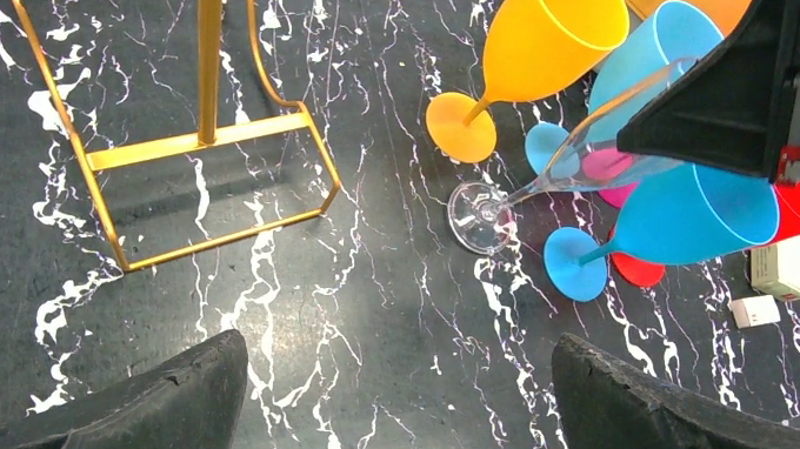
the yellow goblet at column 555, row 34 L/R of the gripper:
Right
the yellow goblet at column 555, row 34 forward separation from the jaw tips along the gripper's pointing direction:
25.0 cm
